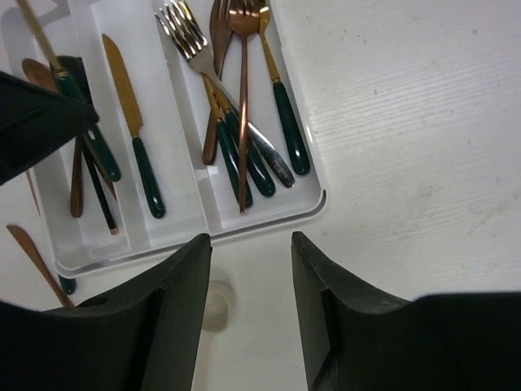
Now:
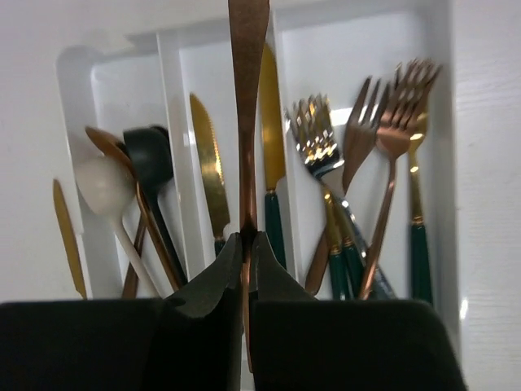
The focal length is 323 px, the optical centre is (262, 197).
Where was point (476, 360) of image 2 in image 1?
[355, 193]
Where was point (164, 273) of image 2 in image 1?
[101, 179]
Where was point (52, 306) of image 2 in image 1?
on the gripper
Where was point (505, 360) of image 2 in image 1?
[377, 186]
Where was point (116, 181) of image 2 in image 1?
hidden
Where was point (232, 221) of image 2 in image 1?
[144, 122]
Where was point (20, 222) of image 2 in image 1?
out of view
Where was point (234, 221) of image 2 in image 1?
[145, 121]
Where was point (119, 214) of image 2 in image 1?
hidden
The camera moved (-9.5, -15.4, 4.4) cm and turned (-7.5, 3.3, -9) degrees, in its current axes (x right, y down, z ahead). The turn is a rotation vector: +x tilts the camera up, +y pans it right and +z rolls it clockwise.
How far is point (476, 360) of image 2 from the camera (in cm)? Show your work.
Same point in image 1: (355, 193)
Lens distortion: small
With the camera's turn undone = (355, 193) rotated by (7.5, -3.3, 9) degrees = (339, 164)
Shift in y = 164 − 360 = -196 px
Pixels from centre = 164 − 197 = -33 px
Depth = (focal length × move down − pixels from centre × move ahead) ÷ shift = (323 × (-15.4) − (-33) × 4.4) ÷ (-196) = (-4974.2 − (-145.2)) ÷ (-196) = -4829 ÷ (-196) = 24.6 cm
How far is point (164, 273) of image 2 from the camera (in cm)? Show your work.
Same point in image 1: (101, 179)
Lens distortion: small
With the camera's turn undone = (101, 179) rotated by (7.5, -3.3, 9) degrees = (82, 107)
Shift in y = 107 − 273 = -166 px
Pixels from centre = 107 − 197 = -90 px
Depth = (focal length × move down − pixels from centre × move ahead) ÷ shift = (323 × (-15.4) − (-90) × 4.4) ÷ (-166) = (-4974.2 − (-396)) ÷ (-166) = -4578.2 ÷ (-166) = 27.6 cm
